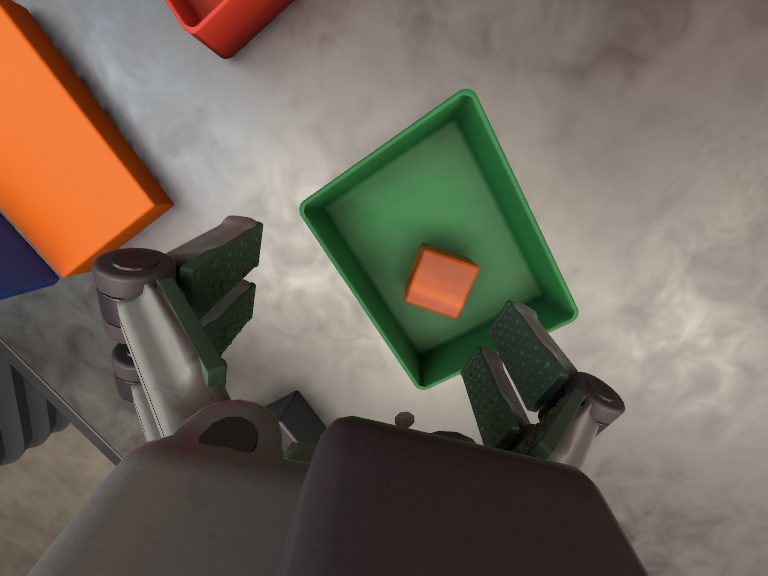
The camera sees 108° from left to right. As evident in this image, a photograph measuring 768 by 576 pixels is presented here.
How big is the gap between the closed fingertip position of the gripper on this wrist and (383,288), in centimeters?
19.5

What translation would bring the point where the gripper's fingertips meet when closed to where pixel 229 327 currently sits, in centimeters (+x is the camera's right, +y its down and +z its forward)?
(-5.9, 0.6, -2.2)

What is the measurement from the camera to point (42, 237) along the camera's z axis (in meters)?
0.32

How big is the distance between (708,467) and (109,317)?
0.63 m

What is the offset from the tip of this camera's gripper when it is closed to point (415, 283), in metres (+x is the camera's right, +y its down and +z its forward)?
(0.034, -0.014, 0.139)

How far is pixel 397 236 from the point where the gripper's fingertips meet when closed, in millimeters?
189

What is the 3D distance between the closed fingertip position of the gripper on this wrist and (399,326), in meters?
0.21

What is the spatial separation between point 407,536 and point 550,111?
351 mm

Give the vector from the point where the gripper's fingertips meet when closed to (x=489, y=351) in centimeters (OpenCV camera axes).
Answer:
(5.7, 2.2, 0.7)

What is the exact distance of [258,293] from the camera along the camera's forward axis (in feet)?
1.15

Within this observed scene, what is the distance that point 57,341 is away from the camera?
0.40 m

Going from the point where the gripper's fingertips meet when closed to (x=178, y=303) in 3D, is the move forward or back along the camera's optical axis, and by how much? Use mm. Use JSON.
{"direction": "back", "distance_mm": 71}

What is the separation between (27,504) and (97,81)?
304.8 centimetres

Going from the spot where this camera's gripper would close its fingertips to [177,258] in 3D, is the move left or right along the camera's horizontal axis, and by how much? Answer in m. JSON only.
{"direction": "left", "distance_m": 0.055}

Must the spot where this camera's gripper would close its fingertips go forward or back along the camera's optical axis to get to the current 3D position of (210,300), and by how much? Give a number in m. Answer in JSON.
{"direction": "back", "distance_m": 0.044}

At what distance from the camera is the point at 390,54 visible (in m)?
0.27

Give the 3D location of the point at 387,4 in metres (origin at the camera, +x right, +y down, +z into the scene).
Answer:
(0.003, -0.258, 0.257)

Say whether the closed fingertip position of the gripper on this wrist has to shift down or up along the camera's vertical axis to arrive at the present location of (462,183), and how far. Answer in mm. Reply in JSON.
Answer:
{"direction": "up", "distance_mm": 118}

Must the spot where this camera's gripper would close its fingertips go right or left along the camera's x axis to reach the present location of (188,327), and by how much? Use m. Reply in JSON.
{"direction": "left", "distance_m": 0.038}

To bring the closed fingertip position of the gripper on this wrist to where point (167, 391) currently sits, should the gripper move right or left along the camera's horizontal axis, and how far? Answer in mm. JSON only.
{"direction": "left", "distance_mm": 36}
